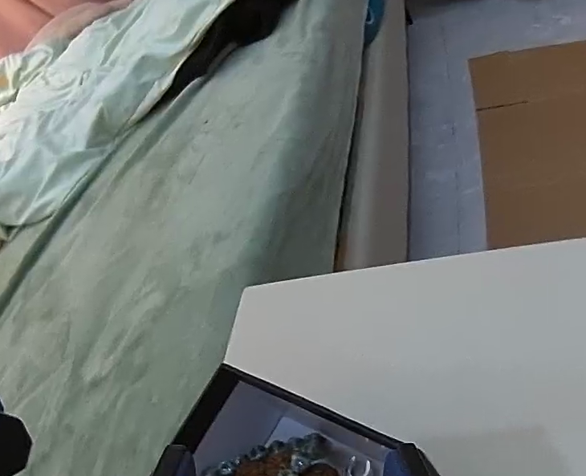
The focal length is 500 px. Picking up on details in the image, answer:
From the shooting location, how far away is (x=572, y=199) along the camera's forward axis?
0.769 m

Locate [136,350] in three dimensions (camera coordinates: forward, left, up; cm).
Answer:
(34.6, 11.6, -8.0)

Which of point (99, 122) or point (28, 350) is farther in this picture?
point (99, 122)

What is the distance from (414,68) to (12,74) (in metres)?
1.104

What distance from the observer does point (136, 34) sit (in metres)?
0.951

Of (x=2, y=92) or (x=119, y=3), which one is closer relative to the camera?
(x=2, y=92)

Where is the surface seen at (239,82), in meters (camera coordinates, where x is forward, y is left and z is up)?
(0.588, 0.064, 0.194)

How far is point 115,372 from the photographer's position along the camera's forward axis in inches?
13.50

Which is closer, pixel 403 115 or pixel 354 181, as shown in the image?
pixel 354 181

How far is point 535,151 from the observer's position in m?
0.879

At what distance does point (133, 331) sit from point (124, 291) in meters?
0.056

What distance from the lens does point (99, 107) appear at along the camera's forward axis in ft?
2.126

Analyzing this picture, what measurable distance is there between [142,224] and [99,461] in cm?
24.1

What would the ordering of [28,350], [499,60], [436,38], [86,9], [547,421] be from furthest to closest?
1. [86,9]
2. [436,38]
3. [499,60]
4. [28,350]
5. [547,421]

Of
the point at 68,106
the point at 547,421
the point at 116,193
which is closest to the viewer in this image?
the point at 547,421

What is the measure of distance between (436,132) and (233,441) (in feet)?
3.173

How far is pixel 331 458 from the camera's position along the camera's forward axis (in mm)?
207

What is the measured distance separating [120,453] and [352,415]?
0.538 ft

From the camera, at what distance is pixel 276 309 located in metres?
0.303

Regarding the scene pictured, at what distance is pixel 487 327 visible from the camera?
22.6 centimetres

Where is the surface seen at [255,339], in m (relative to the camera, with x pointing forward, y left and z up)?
(0.295, 0.023, -0.061)

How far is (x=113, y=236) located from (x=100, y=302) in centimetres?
9.3

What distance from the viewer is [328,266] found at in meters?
0.463
